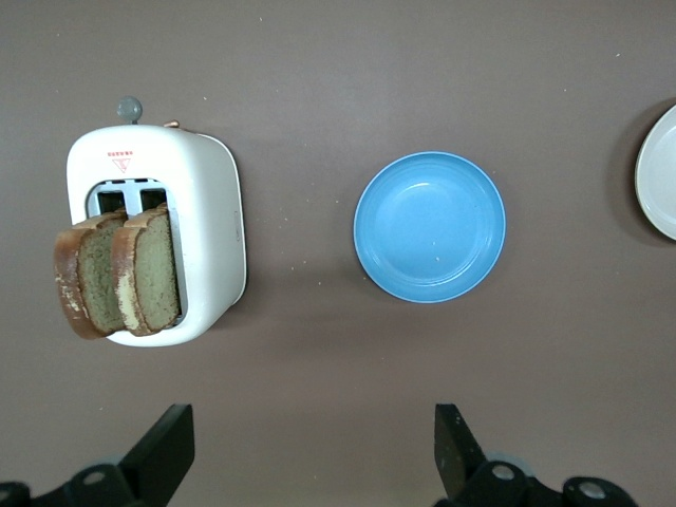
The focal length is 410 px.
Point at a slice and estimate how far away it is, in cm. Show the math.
Pixel: (82, 274)
Opposite edges: (87, 338), (90, 219)
Size in pixels = sqrt((90 - 87)**2 + (338 - 219)**2) = 119 px
Actual size ~ 10.5 cm
Depth = focal length * actual size / size in pixels = 410 * 10.5 / 119 = 36.2 cm
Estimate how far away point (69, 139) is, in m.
0.532
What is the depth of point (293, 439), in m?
0.618
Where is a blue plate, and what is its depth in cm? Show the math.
Pixel: (430, 211)
Opposite edges: (354, 227), (505, 227)
Size in pixels = 505 - 354 = 151 px
Actual size ~ 19.7 cm
Depth = focal length * actual size / size in pixels = 410 * 19.7 / 151 = 53.5 cm
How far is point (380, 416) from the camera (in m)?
0.610
